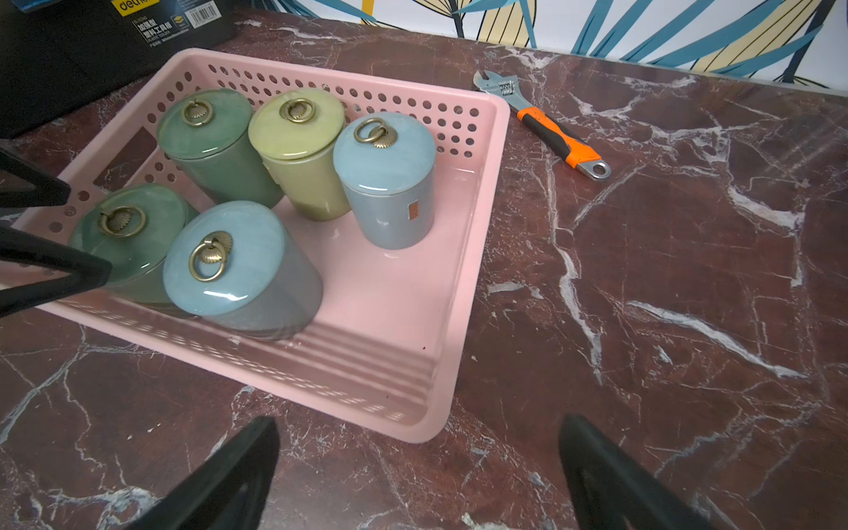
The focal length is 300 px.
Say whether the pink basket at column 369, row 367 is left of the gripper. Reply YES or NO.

YES

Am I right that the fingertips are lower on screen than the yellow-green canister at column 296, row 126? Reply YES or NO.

YES

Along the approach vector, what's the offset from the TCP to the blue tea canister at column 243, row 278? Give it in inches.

about 3.9 inches

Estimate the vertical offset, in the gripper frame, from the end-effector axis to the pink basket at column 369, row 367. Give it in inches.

3.8 inches down

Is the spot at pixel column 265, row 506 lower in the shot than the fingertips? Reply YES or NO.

YES

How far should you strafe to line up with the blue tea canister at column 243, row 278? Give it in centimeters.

11.0 centimeters left

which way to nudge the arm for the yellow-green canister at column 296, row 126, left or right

left

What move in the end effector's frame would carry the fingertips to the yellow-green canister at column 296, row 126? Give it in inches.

3.8 inches left, 2.8 inches up and 7.5 inches forward

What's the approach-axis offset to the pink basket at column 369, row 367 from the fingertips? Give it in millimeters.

about 121 millimeters

